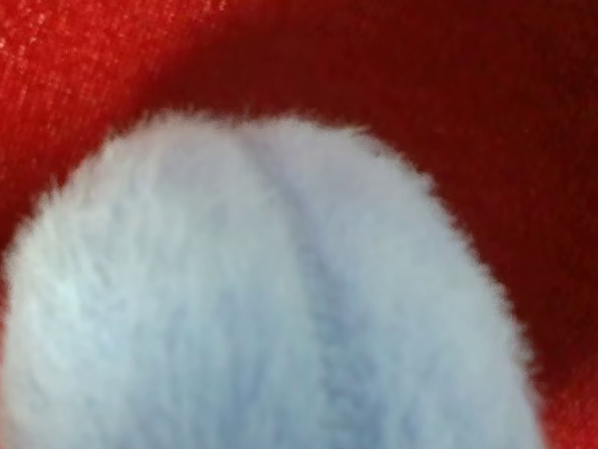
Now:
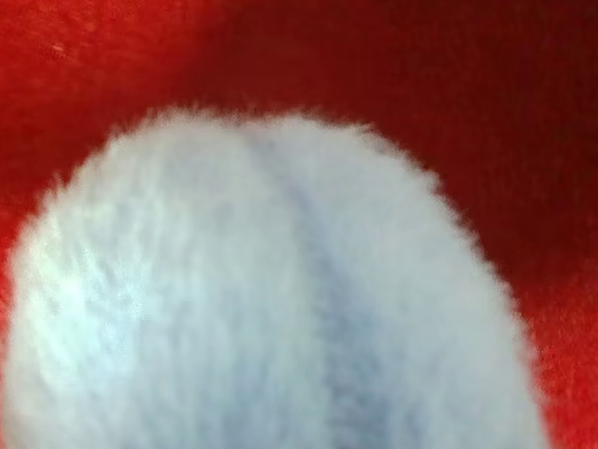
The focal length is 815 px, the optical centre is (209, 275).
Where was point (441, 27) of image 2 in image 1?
[477, 20]
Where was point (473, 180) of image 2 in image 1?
[511, 207]
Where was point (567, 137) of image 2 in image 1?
out of view
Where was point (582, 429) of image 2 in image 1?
out of view
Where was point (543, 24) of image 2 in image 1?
out of view
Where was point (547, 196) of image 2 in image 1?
out of view
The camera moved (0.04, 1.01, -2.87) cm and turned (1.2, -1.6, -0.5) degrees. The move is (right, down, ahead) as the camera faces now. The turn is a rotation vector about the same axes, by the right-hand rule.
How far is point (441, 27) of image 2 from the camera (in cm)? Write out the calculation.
In image 1: (477, 20)
Lens distortion: small
Corrected for the turn = (477, 20) rotated by (-1.2, 1.6, 0.5) degrees = (503, 39)
Parallax in x = 503 − 441 = 62 px
Pixels from centre = 503 − 209 = 294 px
Depth = (focal length × move right − pixels from centre × move ahead) / parallax = (815 × 0.04 − 294 × (-2.87)) / 62 = (32.6 − (-843.78)) / 62 = 876.38 / 62 = 14.1 cm
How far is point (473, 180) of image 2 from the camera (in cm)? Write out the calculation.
In image 1: (511, 207)
Lens distortion: small
Corrected for the turn = (511, 207) rotated by (-1.2, 1.6, 0.5) degrees = (537, 226)
Parallax in x = 537 − 473 = 64 px
Pixels from centre = 537 − 209 = 328 px
Depth = (focal length × move right − pixels from centre × move ahead) / parallax = (815 × 0.04 − 328 × (-2.87)) / 64 = (32.6 − (-941.36)) / 64 = 973.96 / 64 = 15.2 cm
